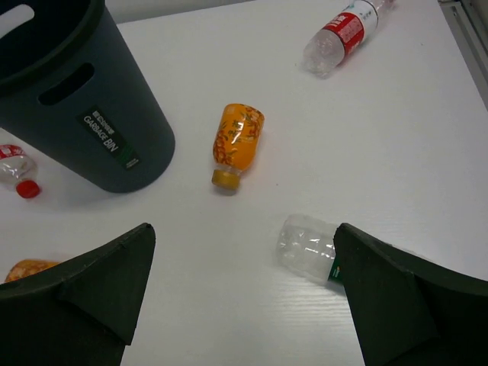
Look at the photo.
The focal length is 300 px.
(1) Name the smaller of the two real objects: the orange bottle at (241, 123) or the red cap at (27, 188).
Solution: the red cap
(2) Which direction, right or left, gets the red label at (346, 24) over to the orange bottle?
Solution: left
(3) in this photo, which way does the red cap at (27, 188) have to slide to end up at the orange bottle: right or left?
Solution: right
